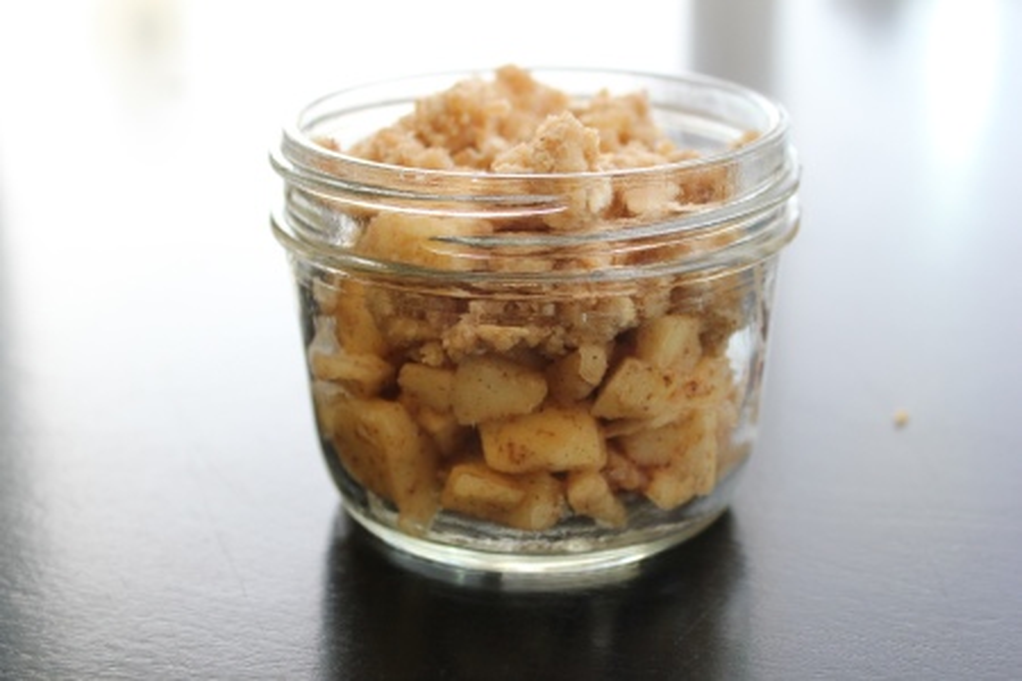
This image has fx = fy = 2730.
Tip to tip, the jar base measures about 0.06 m.
The longest side of the jar rim seen at (543, 194) is approximately 0.09 m.
The width across the clear glass jar seen at (537, 328) works out to 0.09 m.
The clear glass jar seen at (537, 328) appears at a camera distance of 0.45 m.
distance from the clear glass jar seen at (537, 328) to the jar rim seen at (543, 194) is roughly 0.02 m
